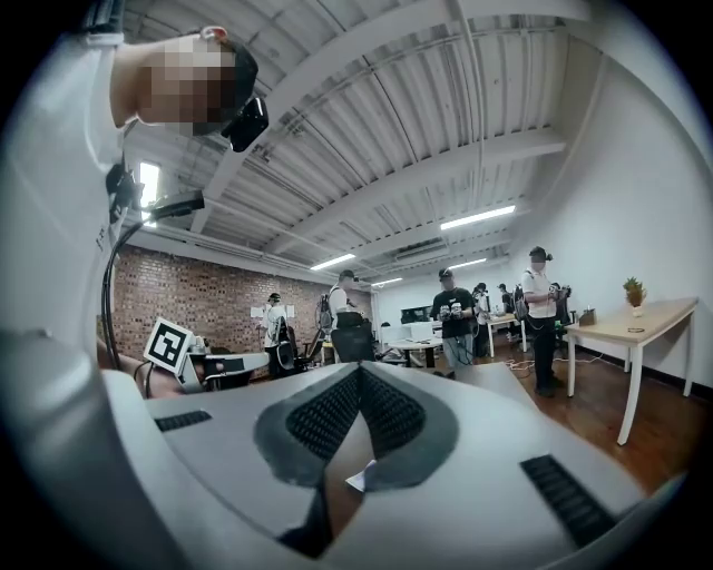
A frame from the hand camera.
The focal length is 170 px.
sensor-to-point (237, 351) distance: 2.8 m
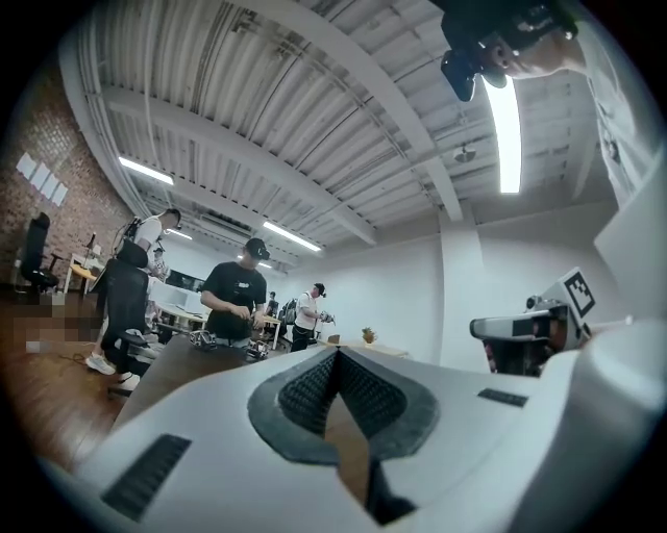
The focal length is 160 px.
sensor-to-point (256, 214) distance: 3.2 m
